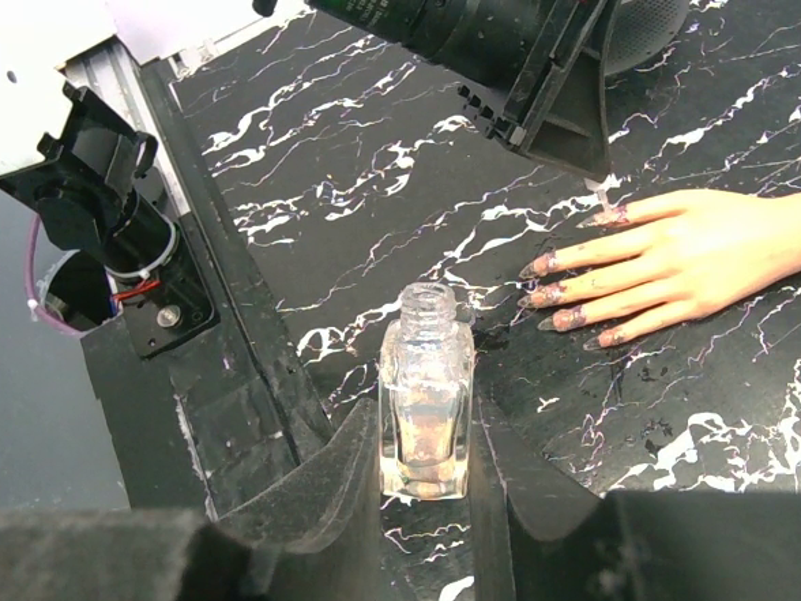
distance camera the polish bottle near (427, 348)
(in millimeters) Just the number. 126
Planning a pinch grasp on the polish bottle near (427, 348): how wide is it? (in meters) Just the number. 0.020
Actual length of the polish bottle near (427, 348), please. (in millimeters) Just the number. 49
